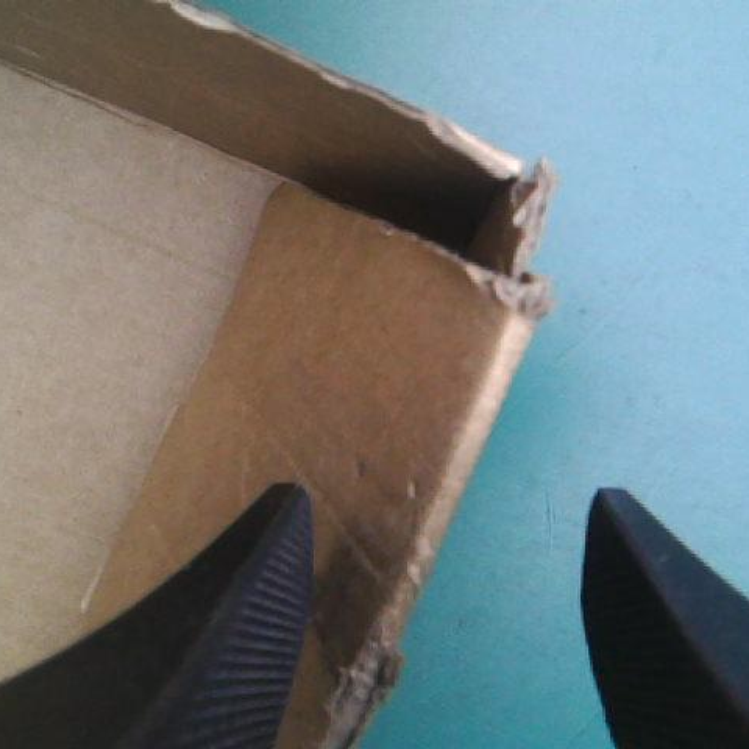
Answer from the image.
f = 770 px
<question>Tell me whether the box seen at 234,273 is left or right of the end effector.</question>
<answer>left</answer>
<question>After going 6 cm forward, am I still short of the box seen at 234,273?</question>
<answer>Yep.</answer>
